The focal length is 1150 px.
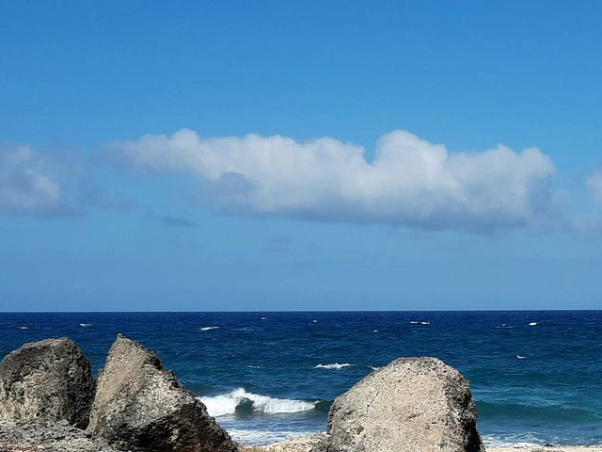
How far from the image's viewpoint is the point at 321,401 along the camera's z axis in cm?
2938

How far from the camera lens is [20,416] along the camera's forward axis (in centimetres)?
1248

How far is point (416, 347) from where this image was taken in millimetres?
62252

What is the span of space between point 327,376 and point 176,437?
91.3ft

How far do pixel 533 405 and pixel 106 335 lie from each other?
5670 centimetres

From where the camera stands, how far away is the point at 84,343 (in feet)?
228

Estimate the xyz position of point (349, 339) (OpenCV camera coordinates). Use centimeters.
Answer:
(291, 678, 6908)

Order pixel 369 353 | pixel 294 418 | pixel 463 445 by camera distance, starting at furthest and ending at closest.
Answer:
pixel 369 353
pixel 294 418
pixel 463 445

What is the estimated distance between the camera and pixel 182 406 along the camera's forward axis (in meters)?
10.8

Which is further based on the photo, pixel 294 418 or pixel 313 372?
pixel 313 372

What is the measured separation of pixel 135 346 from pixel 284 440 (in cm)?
1036

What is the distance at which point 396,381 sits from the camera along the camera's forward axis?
942cm

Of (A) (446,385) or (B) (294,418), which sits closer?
(A) (446,385)

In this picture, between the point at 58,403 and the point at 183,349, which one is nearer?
the point at 58,403

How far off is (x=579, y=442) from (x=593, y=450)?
3610 mm

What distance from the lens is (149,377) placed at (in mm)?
11073

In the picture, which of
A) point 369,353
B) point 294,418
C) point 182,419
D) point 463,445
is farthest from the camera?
point 369,353

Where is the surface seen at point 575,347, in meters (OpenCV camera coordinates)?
(13.07, 5.83, 54.16)

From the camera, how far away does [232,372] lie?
4016 cm

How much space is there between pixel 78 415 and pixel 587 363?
32820 millimetres

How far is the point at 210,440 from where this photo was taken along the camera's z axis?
1098 cm

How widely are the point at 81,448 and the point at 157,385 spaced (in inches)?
35.8

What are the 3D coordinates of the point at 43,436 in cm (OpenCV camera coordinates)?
(-231, 190, 1074)
